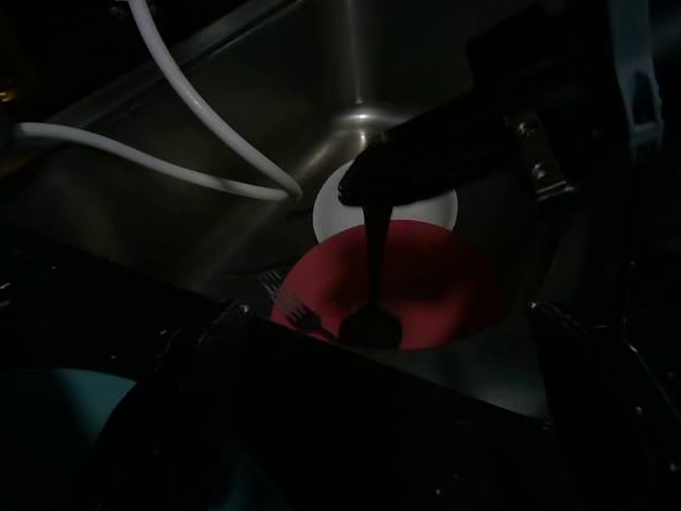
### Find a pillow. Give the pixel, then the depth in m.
I can't see the pillow here.

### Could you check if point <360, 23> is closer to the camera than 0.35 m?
No

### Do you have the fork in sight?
Yes

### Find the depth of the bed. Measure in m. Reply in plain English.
There isn't a bed in this view.

